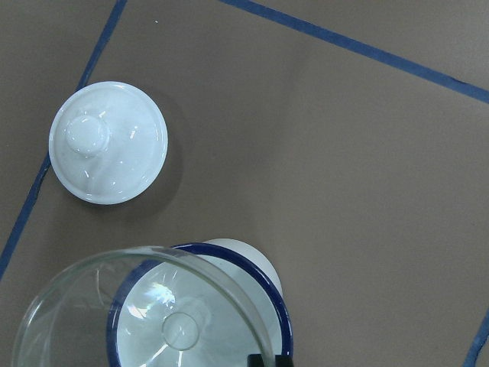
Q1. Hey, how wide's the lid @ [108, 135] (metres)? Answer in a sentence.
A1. My estimate is 0.102 metres.

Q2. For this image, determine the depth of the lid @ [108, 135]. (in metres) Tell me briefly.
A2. 0.285 metres from the camera.

